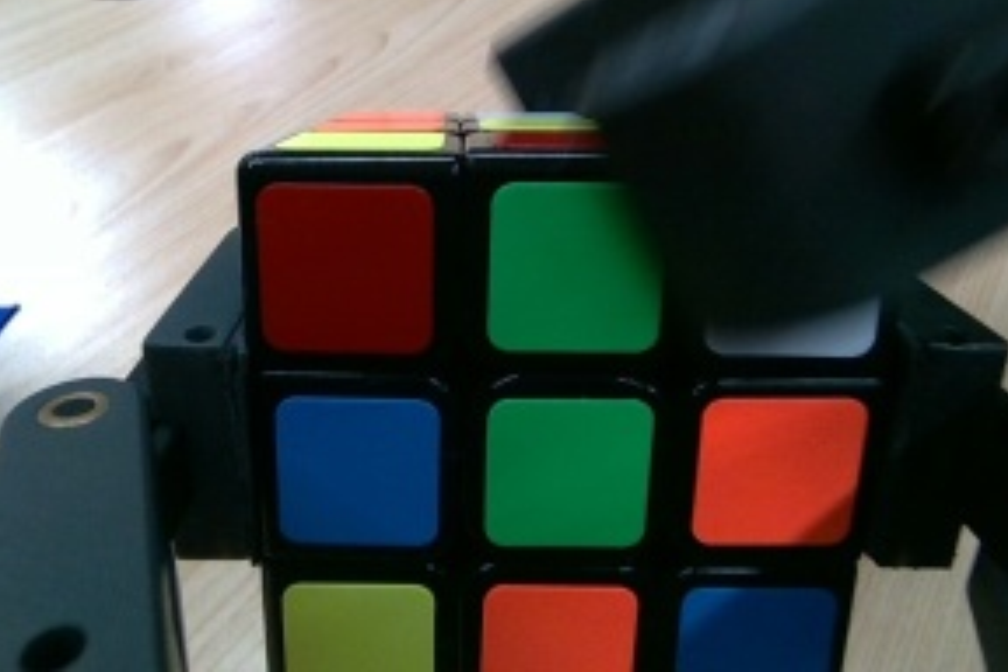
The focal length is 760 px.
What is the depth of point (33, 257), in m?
0.255
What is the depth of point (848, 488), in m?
0.073
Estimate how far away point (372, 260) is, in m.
0.069
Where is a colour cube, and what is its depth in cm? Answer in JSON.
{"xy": [565, 463], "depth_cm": 7.2}
